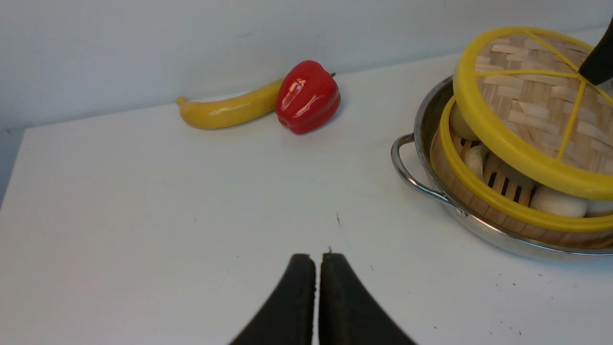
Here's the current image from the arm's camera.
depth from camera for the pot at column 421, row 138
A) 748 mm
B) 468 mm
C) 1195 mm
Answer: B) 468 mm
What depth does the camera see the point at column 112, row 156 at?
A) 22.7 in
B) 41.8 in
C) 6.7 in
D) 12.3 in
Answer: A) 22.7 in
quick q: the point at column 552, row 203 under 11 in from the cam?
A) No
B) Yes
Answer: A) No
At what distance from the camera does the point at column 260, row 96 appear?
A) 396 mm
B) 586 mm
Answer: B) 586 mm
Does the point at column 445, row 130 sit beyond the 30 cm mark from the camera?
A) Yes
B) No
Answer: A) Yes
